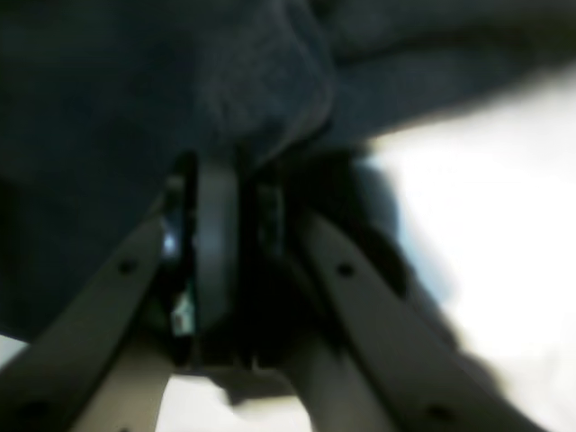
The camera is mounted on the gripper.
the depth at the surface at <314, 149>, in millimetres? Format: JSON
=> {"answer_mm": 161}
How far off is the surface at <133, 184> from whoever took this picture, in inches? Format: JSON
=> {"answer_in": 6.9}
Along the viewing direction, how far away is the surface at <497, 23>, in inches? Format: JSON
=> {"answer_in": 5.8}
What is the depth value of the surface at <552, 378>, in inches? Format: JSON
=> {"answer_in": 7.6}
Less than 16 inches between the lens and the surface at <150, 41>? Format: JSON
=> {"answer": true}
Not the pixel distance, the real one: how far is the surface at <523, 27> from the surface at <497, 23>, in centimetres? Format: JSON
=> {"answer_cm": 0.7}
